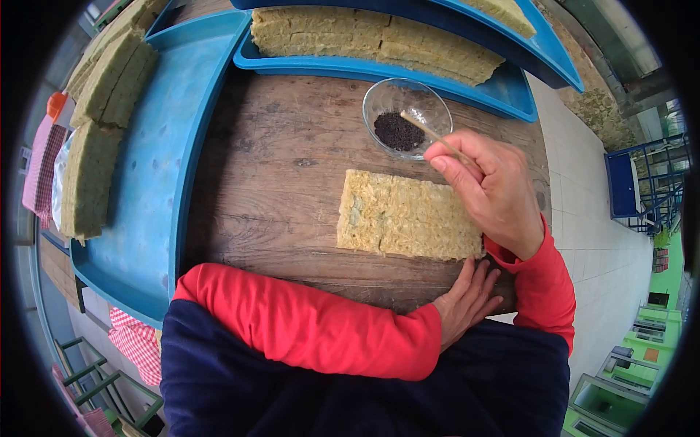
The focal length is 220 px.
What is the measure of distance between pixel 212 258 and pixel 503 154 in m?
0.279

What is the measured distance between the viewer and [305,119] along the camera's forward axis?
224 mm

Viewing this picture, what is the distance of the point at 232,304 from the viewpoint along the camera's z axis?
5.60 inches

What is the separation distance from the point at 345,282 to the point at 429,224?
0.101 m

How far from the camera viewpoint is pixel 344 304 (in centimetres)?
18.3

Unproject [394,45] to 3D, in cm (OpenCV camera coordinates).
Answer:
(4.5, -20.8, 20.0)

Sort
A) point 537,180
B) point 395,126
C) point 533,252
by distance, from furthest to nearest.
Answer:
point 537,180 → point 395,126 → point 533,252

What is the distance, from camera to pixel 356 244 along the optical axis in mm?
201

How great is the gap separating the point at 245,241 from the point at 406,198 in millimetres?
165

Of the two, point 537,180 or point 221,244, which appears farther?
point 537,180

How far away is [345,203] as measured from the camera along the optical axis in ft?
0.666

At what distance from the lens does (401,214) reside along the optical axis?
20.9 centimetres

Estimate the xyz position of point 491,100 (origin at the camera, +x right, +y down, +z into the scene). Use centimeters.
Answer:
(16.5, -14.7, 20.6)

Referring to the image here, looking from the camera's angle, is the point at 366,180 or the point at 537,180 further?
the point at 537,180

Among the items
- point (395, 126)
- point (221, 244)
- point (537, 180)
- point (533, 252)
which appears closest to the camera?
point (533, 252)

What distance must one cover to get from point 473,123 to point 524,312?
0.836 feet

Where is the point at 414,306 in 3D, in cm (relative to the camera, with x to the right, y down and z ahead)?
(6.3, 9.3, 22.6)

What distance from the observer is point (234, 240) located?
0.206 metres

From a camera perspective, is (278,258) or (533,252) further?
(278,258)

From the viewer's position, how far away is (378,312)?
0.617 feet

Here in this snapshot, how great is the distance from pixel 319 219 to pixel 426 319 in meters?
0.139

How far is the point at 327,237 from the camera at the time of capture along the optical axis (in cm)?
21.9

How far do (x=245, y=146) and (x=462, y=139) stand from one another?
21.2 centimetres
